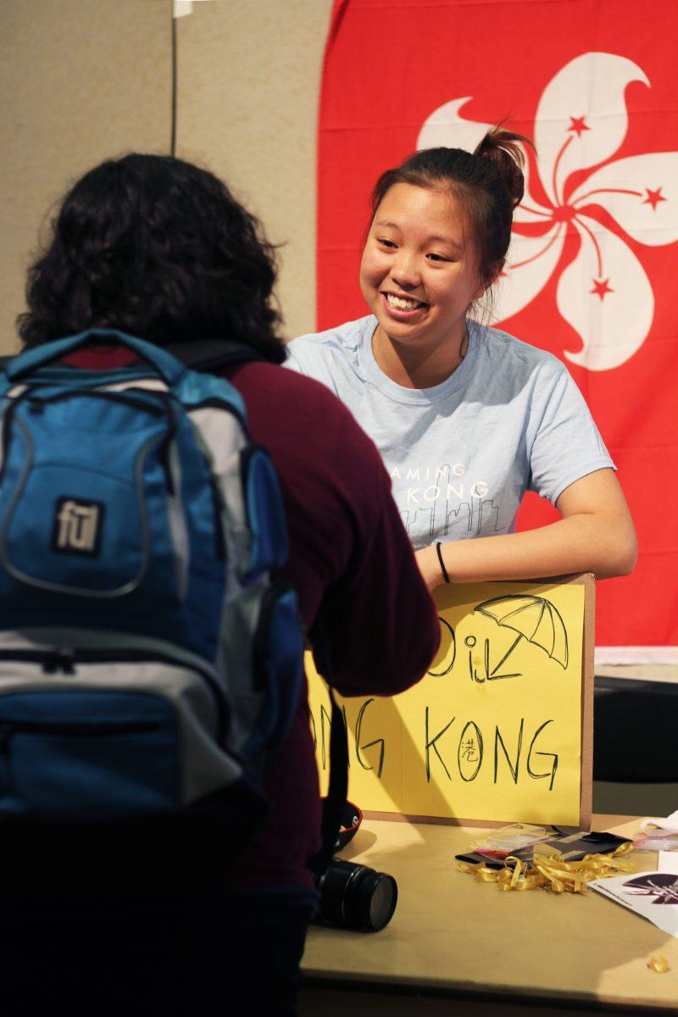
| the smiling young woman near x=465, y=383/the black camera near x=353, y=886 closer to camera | black camera |
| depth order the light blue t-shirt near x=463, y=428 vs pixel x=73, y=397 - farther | light blue t-shirt near x=463, y=428 |
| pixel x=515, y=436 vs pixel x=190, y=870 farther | pixel x=515, y=436 |
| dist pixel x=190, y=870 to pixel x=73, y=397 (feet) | 1.3 |
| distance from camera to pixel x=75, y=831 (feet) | 4.0 |
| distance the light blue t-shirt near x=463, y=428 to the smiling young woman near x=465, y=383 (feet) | 0.2 |
